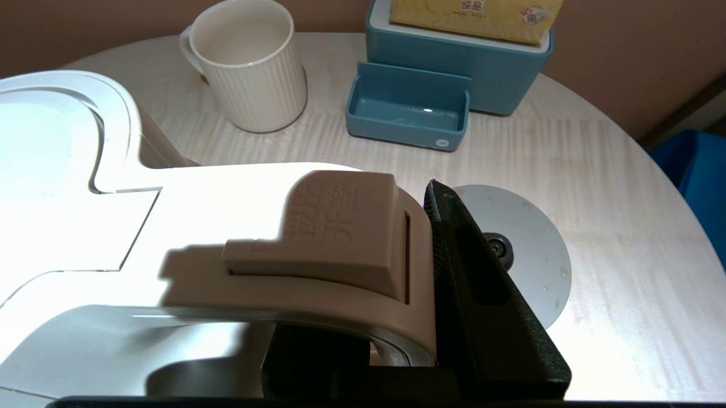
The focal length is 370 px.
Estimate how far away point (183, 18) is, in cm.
43.9
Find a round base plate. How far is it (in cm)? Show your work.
Location: (527, 250)
Edge pixels: (488, 185), (566, 302)
Apparent size = √((566 - 488)² + (302 - 185)²) = 141 px
Real size ≈ 12.1 cm
Distance from the camera = focal length × real size / apparent size = 370 × 12.1 / 141 = 31.8 cm
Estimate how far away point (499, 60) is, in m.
0.329
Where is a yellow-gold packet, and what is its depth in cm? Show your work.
Location: (476, 17)
Edge pixels: (390, 23), (553, 23)
Apparent size = 553 - 390 = 163 px
Real size ≈ 13.6 cm
Distance from the camera = focal length × real size / apparent size = 370 × 13.6 / 163 = 30.9 cm
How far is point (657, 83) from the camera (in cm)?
55.7
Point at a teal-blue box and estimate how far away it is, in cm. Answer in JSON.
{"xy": [454, 68], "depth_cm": 34.8}
